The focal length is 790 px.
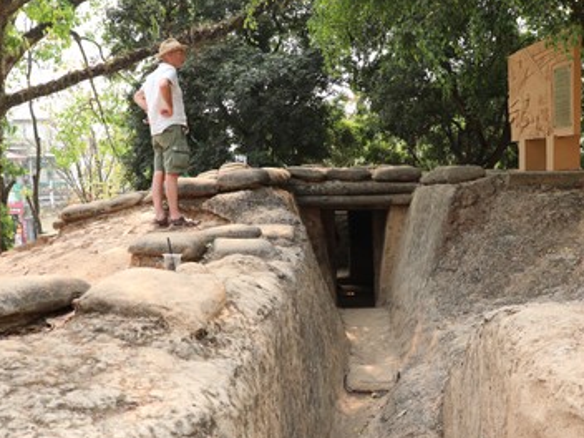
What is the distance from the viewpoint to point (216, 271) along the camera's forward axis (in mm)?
4038

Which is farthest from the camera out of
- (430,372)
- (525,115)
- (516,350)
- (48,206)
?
(48,206)

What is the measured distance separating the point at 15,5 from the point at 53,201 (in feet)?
70.8

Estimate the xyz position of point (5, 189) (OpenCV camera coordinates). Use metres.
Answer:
(-3.40, -0.34, 9.85)

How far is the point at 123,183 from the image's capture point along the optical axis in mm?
16600

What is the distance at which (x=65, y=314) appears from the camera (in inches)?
117

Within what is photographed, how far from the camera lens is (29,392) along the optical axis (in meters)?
1.96

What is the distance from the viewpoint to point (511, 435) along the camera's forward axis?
2602 millimetres

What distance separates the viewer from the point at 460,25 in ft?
22.4

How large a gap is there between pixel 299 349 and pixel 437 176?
4.35 meters

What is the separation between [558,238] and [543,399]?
3.90 metres

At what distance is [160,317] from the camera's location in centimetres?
265

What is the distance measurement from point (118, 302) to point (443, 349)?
3029 millimetres

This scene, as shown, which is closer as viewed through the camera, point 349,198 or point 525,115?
point 525,115

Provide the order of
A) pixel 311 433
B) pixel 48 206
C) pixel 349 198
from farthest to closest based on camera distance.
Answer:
1. pixel 48 206
2. pixel 349 198
3. pixel 311 433

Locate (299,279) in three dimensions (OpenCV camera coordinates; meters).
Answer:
(0.05, 0.39, 5.10)

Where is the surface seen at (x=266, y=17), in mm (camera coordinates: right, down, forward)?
(-454, -3709, 14915)

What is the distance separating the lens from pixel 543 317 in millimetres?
2965

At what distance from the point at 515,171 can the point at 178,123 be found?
3603 millimetres

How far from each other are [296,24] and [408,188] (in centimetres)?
634

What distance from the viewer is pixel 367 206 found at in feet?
32.5

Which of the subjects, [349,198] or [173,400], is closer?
[173,400]
